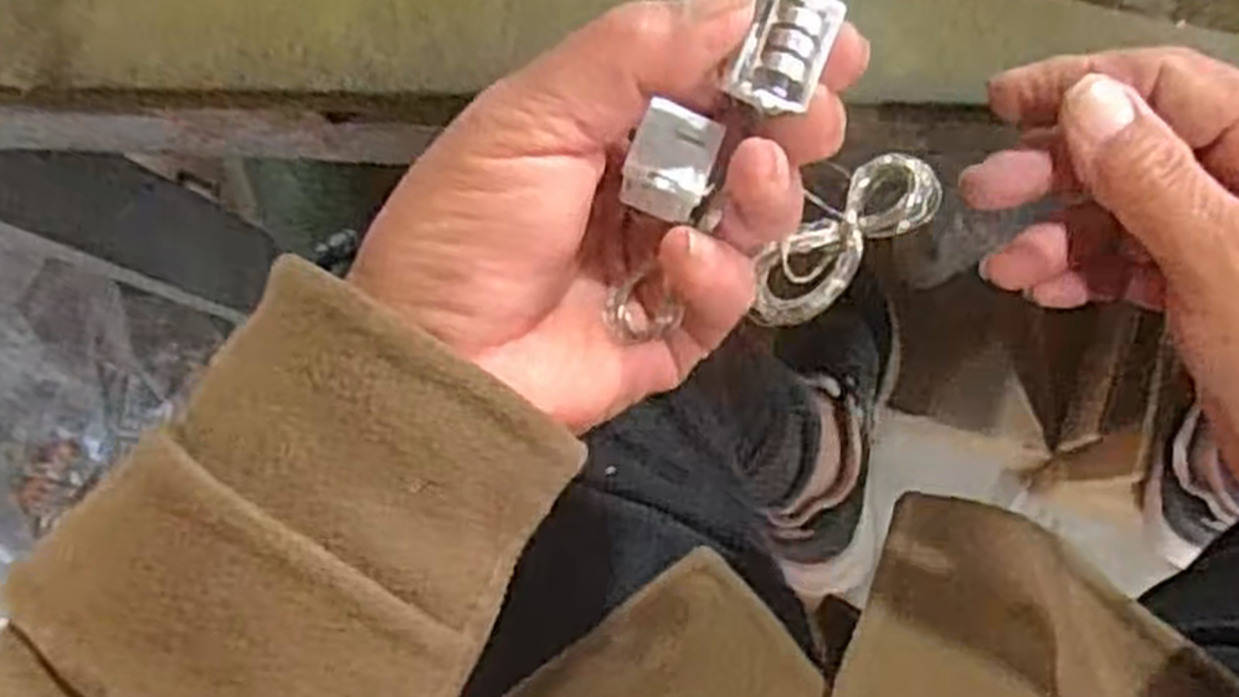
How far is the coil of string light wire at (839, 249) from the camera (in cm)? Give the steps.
Edge pixels: (750, 318), (929, 165)
True size ≈ 5.9 cm
Size in the image = √((929 − 750)² + (318 − 165)²) = 235 px
Focal length ≈ 1070 px
Depth = focal length × true size ÷ size in the image = 1070 × 5.9 ÷ 235 = 26.9 cm
